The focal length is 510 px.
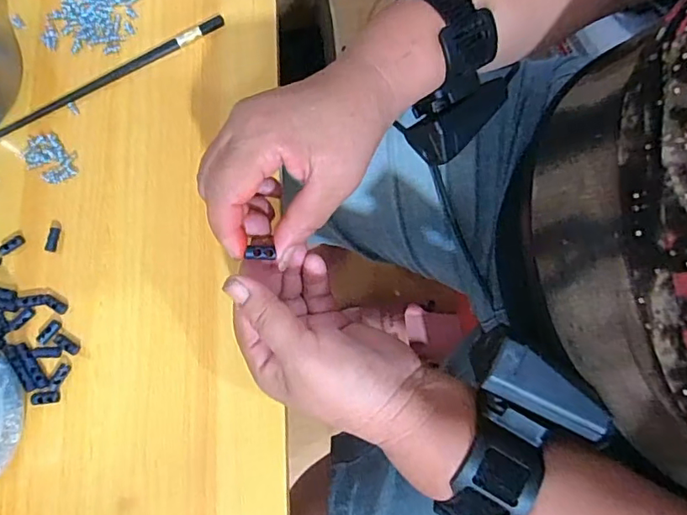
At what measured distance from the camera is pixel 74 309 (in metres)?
0.354

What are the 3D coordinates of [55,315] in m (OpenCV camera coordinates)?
(-0.207, 0.042, 0.351)

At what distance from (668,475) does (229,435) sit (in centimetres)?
25.2

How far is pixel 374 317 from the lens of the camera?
776 mm

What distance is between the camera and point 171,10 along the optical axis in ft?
1.305

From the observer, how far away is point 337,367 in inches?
9.99

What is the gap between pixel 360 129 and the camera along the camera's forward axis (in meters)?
0.264

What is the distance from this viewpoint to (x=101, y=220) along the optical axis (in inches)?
14.42

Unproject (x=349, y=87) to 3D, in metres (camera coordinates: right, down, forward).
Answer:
(0.003, -0.088, 0.262)

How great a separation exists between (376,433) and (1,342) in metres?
0.276

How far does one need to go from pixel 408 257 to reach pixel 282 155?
0.829 feet

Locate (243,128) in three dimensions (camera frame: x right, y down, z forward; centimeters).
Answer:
(-5.0, -6.5, 24.9)

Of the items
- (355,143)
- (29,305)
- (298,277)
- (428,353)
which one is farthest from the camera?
(428,353)

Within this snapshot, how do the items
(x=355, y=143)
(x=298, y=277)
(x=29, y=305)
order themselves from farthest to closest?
(x=29, y=305)
(x=298, y=277)
(x=355, y=143)

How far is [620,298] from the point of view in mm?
259

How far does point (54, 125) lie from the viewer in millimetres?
378

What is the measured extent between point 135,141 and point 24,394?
0.198 metres

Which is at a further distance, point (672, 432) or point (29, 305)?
point (29, 305)

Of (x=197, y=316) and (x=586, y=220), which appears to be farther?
(x=197, y=316)

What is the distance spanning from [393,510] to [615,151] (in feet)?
0.893

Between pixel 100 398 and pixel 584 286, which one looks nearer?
pixel 584 286

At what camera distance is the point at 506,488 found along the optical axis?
248mm

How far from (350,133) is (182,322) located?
0.185 metres
